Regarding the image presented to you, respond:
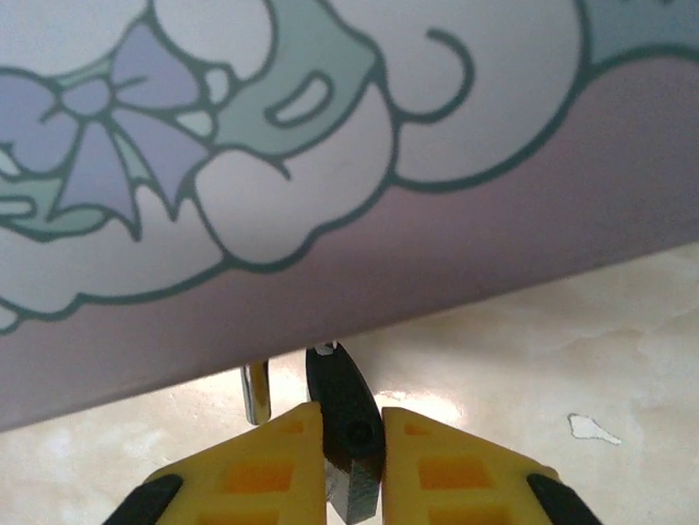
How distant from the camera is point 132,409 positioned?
130 millimetres

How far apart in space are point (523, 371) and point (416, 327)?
32 mm

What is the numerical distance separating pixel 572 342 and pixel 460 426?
39 mm

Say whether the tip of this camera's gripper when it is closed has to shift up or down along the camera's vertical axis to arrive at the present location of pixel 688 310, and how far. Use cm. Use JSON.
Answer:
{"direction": "up", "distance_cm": 2.4}

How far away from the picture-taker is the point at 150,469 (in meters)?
0.135

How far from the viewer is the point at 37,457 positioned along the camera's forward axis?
0.449 ft

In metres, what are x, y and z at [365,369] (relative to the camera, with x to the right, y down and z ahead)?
(0.004, 0.029, 0.121)

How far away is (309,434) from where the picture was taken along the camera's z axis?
76 mm

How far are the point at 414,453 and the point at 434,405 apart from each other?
0.178 feet

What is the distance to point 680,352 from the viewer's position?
0.113m

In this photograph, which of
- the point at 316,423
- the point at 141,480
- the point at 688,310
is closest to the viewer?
the point at 316,423

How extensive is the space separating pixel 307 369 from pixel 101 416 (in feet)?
0.258

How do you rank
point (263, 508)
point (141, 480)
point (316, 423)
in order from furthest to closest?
1. point (141, 480)
2. point (316, 423)
3. point (263, 508)

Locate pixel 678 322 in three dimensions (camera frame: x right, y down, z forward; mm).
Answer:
(87, 14, 112)

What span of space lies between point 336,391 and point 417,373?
3.9cm

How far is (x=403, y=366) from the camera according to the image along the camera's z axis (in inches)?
4.74

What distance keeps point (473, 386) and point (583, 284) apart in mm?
40

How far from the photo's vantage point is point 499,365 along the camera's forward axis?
0.118 metres

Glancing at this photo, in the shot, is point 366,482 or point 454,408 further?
point 454,408

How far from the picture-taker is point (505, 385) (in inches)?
4.70

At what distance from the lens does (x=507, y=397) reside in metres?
0.120

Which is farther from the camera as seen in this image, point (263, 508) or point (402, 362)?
point (402, 362)

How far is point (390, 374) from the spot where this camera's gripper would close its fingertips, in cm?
3.0

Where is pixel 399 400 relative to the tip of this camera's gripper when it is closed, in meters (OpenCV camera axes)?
(0.014, 0.003, 0.030)

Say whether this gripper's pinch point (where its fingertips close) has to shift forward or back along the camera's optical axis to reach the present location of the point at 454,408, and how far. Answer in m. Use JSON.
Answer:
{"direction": "forward", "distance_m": 0.029}

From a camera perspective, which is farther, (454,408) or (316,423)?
(454,408)

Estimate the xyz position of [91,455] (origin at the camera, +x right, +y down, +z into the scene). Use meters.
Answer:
(-0.082, 0.060, 0.135)
